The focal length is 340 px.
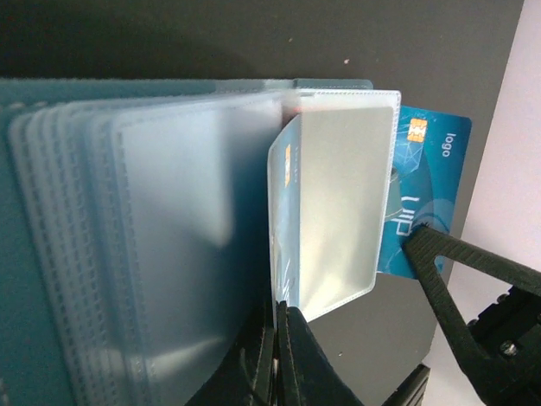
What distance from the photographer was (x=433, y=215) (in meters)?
0.172

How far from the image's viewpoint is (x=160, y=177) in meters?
0.071

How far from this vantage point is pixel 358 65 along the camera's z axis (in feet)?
0.489

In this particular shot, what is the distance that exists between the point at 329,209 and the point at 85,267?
3.47 inches

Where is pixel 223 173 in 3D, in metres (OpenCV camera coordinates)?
(-0.012, -0.007, 0.087)

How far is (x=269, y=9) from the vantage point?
0.100m

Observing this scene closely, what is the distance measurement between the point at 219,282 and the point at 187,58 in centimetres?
5.8

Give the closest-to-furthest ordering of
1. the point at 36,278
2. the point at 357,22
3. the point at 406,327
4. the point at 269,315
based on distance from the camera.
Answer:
the point at 36,278, the point at 269,315, the point at 357,22, the point at 406,327

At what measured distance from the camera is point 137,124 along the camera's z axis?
6.5 cm

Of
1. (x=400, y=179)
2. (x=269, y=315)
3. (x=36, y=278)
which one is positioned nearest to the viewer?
(x=36, y=278)

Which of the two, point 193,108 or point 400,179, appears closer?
point 193,108

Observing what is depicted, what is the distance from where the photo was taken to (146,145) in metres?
0.067

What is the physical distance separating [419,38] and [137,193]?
0.201 m

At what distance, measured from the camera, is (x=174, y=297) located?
0.265 ft

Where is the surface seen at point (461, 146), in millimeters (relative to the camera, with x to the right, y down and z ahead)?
(94, -28, 165)

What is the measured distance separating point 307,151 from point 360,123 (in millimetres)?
25

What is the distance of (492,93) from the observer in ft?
1.546

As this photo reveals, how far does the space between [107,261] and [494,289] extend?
608 mm

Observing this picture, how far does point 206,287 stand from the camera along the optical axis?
8.9 centimetres

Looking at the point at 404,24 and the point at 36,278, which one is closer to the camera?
the point at 36,278

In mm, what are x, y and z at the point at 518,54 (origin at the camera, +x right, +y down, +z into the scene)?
(388, -233, 526)

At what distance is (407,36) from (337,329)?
0.559 feet

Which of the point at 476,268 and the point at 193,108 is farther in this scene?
the point at 476,268
